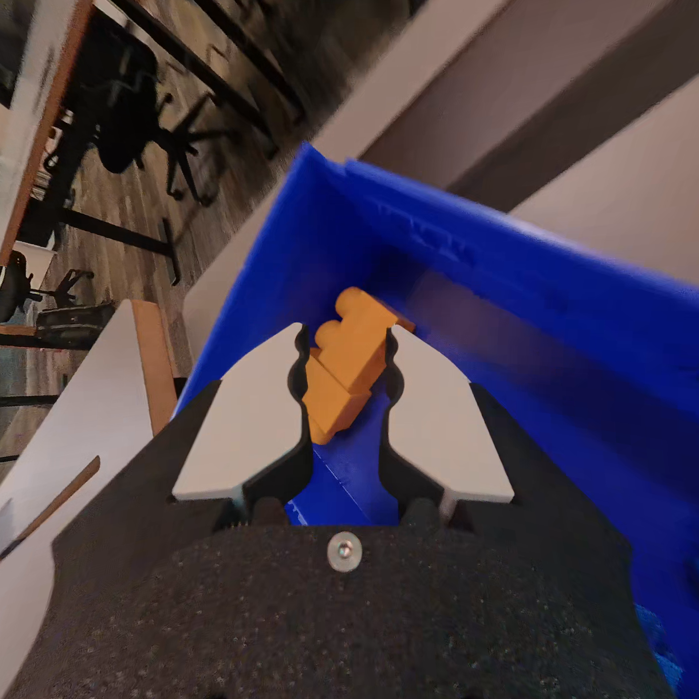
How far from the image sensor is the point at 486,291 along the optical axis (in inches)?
6.96

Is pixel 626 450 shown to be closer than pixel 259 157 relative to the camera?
Yes

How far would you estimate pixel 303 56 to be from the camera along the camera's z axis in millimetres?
1395

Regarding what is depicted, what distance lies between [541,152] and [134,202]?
3.181m

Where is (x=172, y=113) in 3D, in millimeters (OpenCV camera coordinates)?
(-1294, -1726, 2148)

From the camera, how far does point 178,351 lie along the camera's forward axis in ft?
6.037

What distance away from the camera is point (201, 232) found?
1.798 m

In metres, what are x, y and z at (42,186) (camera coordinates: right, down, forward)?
(-1.341, -0.710, 1.282)

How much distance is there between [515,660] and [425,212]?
13.6cm

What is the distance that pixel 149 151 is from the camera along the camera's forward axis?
2385 mm

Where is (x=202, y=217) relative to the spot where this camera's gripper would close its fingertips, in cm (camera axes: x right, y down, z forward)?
(-90.5, -80.4, 166.0)

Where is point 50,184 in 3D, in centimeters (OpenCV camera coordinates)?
(-124.2, -68.6, 121.9)

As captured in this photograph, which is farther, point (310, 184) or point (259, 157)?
point (259, 157)

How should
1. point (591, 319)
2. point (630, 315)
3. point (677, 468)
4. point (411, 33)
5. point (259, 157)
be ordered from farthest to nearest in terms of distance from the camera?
point (259, 157), point (411, 33), point (677, 468), point (591, 319), point (630, 315)

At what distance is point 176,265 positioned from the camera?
194.6 centimetres

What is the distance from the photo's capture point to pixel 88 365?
0.446 meters

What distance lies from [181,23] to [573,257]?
351.5cm

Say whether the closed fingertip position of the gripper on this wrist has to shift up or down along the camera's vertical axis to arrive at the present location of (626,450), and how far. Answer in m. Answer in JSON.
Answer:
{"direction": "down", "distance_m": 0.061}

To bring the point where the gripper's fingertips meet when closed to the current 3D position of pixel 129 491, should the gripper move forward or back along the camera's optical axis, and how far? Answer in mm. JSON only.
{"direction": "back", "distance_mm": 83}

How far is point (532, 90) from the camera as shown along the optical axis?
191 mm

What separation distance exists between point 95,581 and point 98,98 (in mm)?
1558

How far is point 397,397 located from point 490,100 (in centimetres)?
23.3

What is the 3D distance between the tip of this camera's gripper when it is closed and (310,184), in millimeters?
92

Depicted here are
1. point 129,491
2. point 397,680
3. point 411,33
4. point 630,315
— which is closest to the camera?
point 397,680

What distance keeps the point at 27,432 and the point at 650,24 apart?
17.895ft

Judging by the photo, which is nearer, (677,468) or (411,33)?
(677,468)

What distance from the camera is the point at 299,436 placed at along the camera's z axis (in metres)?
0.074
